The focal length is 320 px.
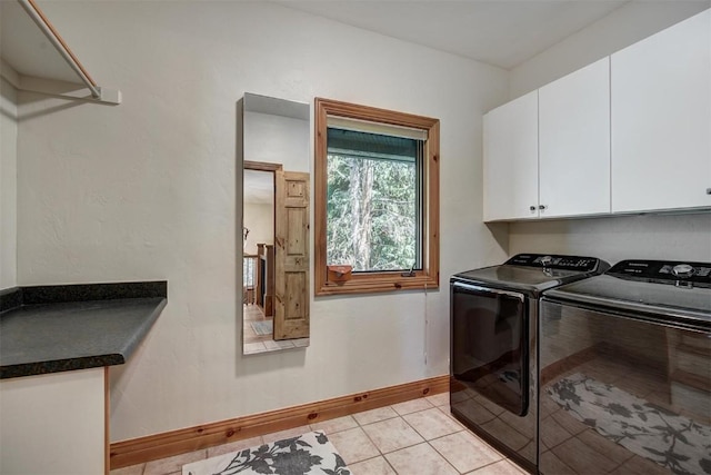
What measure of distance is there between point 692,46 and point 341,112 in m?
1.75

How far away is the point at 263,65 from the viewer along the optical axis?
1.93m

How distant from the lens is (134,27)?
5.46 ft

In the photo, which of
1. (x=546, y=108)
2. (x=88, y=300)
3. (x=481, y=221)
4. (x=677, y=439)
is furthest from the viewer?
(x=481, y=221)

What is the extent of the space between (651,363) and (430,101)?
6.65 ft

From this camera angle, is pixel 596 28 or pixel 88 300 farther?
pixel 596 28

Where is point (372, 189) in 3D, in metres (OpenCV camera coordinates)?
(0.13, -0.37, 2.43)

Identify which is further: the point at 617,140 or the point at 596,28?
the point at 596,28

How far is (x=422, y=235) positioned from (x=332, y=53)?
4.68 ft

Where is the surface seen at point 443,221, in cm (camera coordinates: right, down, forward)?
(69, -12, 247)

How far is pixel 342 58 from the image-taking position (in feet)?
6.99

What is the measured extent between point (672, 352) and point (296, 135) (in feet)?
6.69

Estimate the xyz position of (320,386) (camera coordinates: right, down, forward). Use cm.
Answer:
(-23, 98, 208)

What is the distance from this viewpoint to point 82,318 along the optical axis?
4.12 ft

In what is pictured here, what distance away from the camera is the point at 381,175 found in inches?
96.5

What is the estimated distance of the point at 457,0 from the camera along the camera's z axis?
192 cm

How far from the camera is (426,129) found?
2430 millimetres

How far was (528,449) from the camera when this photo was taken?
1636 millimetres

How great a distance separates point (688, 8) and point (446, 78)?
1.33 meters

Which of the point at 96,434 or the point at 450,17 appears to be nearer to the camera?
the point at 96,434

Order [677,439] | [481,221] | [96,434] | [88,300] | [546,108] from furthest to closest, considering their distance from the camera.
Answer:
[481,221]
[546,108]
[88,300]
[677,439]
[96,434]

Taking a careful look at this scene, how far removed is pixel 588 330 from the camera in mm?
1388

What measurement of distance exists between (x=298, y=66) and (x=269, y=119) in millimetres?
414
